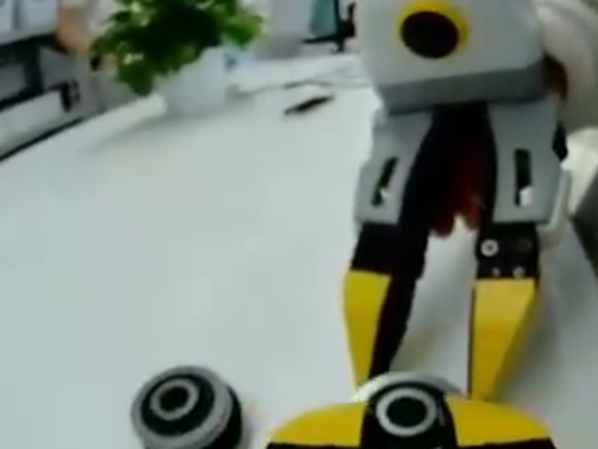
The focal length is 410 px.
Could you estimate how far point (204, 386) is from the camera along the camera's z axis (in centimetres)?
14.8

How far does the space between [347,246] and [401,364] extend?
10.6cm

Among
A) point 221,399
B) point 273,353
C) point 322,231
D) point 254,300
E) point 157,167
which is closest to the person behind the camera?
point 221,399

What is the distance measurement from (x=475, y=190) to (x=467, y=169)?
0.011 metres

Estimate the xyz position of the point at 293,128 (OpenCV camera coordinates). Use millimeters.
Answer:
(-11, -132, 563)

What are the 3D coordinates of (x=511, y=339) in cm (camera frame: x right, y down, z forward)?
(6.9, 3.9, 12.0)

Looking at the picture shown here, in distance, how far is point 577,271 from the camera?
0.188 metres

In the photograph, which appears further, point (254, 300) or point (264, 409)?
point (254, 300)

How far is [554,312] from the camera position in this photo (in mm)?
167

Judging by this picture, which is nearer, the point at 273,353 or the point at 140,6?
the point at 273,353

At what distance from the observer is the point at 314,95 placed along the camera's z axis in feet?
2.586

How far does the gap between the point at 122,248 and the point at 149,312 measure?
0.331 ft

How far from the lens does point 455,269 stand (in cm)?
21.5

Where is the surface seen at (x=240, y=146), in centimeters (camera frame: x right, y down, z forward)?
(-7.7, -9.9, 52.5)

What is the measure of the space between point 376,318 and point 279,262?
0.370ft

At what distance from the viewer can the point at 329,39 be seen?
6.545 feet

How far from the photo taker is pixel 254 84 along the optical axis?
3.602ft

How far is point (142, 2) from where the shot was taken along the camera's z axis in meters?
0.718

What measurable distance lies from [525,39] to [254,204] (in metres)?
0.252

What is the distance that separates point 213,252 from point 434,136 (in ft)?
0.563

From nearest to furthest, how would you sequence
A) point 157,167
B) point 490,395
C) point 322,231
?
1. point 490,395
2. point 322,231
3. point 157,167

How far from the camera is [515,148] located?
145 millimetres

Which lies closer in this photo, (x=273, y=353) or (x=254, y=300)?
(x=273, y=353)
